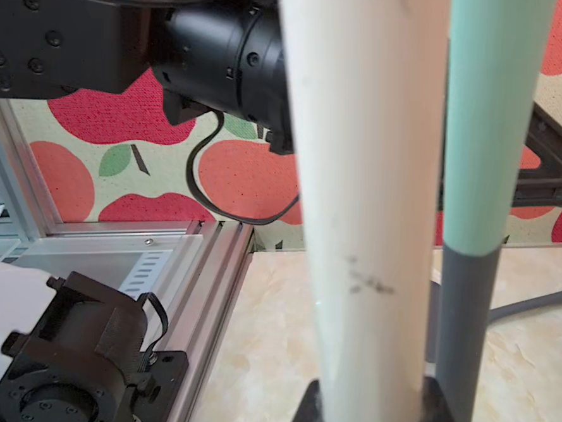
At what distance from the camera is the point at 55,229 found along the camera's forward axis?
0.692m

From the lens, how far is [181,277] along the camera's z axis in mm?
570

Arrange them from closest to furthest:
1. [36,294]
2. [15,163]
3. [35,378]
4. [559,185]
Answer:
[559,185] < [35,378] < [36,294] < [15,163]

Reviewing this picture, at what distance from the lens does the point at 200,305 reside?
0.522 m

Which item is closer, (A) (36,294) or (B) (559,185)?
(B) (559,185)

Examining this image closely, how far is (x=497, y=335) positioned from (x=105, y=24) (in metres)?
0.427

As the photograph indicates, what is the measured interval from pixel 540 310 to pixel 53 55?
47.6 centimetres

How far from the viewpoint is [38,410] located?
0.293 meters

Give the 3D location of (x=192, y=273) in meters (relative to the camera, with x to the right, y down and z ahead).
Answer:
(-0.102, 0.068, 0.570)

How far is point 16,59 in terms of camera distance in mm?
171

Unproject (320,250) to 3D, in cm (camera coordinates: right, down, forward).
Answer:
(0.6, 0.5, 6.3)

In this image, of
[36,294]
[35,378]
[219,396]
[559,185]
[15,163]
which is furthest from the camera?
[15,163]

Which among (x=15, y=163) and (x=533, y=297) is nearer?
(x=533, y=297)

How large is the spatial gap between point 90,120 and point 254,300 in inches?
12.42

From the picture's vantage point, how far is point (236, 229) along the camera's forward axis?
0.637 meters

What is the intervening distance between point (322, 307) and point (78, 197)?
675mm

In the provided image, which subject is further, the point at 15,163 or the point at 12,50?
the point at 15,163

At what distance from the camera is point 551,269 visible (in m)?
0.476

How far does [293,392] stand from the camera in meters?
0.414

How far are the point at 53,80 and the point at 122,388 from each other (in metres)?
0.209

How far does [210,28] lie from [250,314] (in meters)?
0.377

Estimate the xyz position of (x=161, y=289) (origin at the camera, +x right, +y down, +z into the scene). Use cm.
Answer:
(-13.3, 8.3, 55.5)

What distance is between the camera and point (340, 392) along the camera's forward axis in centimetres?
7.3
